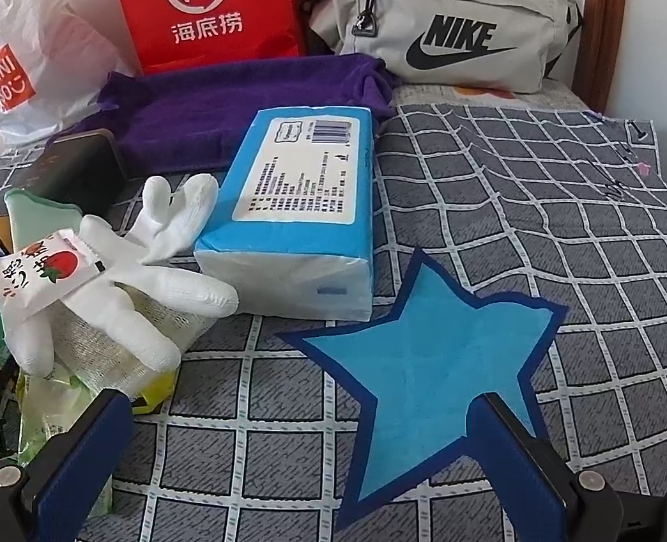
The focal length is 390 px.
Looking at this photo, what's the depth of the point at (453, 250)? I'd estimate 25.4cm.
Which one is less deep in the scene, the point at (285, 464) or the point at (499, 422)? the point at (499, 422)
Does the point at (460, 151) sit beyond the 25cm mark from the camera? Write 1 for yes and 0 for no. 1
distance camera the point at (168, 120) About 41.0cm.
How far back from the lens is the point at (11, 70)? I'd say 33.3cm.
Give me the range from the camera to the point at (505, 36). About 39.4cm.
